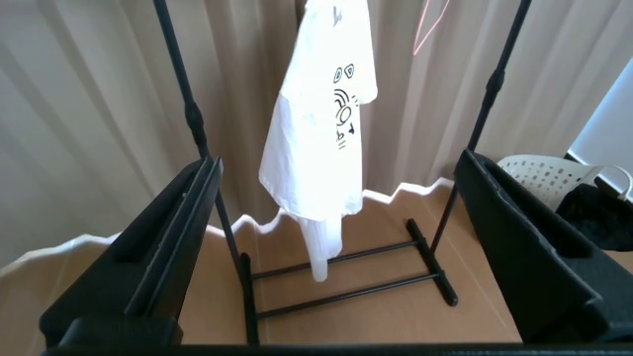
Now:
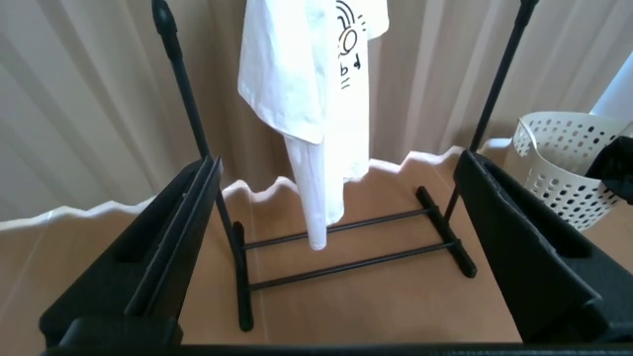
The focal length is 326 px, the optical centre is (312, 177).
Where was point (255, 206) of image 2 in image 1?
[260, 238]
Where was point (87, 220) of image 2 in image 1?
[106, 250]
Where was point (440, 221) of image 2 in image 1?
[427, 252]
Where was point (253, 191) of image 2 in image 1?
[259, 223]
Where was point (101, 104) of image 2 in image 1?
[124, 155]
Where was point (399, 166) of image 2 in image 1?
[390, 197]
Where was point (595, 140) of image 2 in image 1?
[565, 181]
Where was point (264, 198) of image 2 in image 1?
[268, 229]
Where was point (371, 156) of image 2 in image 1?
[364, 188]
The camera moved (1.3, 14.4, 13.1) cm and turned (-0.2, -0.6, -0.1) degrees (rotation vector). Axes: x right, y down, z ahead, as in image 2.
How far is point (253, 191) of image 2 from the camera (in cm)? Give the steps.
In image 1: (259, 223)
Lens distortion: small
Without the rotation = (259, 223) rotated by (0.2, 0.6, 0.1) degrees = (262, 222)
Shift in y = 222 - 191 = 31 px
Pixels from centre = 222 - 177 = 45 px
Depth = (focal length * move down - pixels from centre * move ahead) / shift = (326 * 14.4 - 45 * 13.1) / 31 = (4694.4 - 589.5) / 31 = 4104.9 / 31 = 132.4 cm
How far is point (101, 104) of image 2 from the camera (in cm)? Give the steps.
In image 1: (124, 155)
Lens distortion: small
Without the rotation = (124, 155) rotated by (0.2, 0.6, 0.1) degrees = (129, 154)
Shift in y = 154 - 104 = 50 px
Pixels from centre = 154 - 177 = -23 px
Depth = (focal length * move down - pixels from centre * move ahead) / shift = (326 * 14.4 - (-23) * 13.1) / 50 = (4694.4 - (-301.3)) / 50 = 4995.7 / 50 = 99.9 cm
